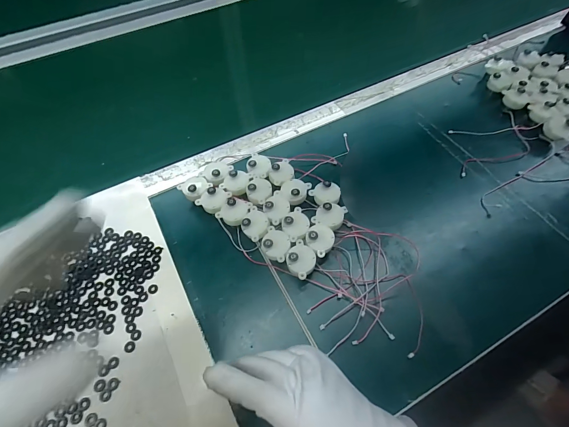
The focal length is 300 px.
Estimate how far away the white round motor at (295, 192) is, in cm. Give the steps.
Endpoints: (280, 187), (311, 187)
Real span: about 3.8 cm
Span in pixels = 311 - 280 = 31 px
Distance = focal length * real span / span in pixels = 300 * 3.8 / 31 = 36.8 cm
